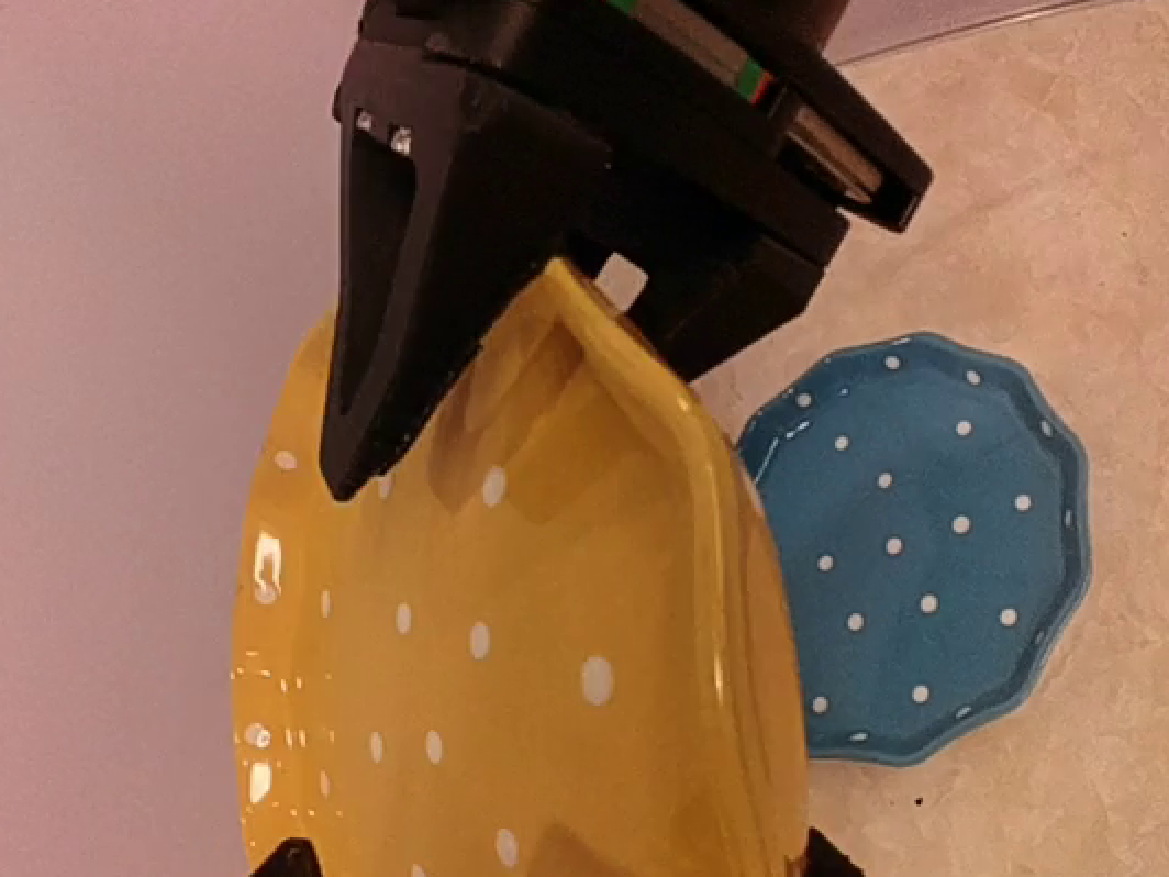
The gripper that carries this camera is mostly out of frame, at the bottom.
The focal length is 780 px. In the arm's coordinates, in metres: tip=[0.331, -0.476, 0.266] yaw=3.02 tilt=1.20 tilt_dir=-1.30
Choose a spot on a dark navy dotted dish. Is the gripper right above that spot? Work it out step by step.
Dark navy dotted dish: at (919, 475)
Where the gripper would land: (1002, 859)
Gap right in the image ≈ 0.009 m (measured in the arm's xy plane; from this camera angle, the point appears left of the landing spot)
Gap up in the image ≈ 0.168 m
Image right, in the arm's axes = (cos(yaw), sin(yaw)) = (cos(3.02), sin(3.02)) = (-0.993, 0.121)
Image up, in the arm's axes = (-sin(yaw), cos(yaw)) = (-0.121, -0.993)
Move = gap right × image right + gap up × image up = 0.009 × (-0.993, 0.121) + 0.168 × (-0.121, -0.993) = (-0.029, -0.166) m
Goal = tip + move = (0.331, -0.476) + (-0.029, -0.166) = (0.302, -0.642) m
Distance to move = √((-0.029)² + (-0.166)²) = 0.169 m
Lined up (within 0.02 m)? 0.169 ≥ 0.02, so no
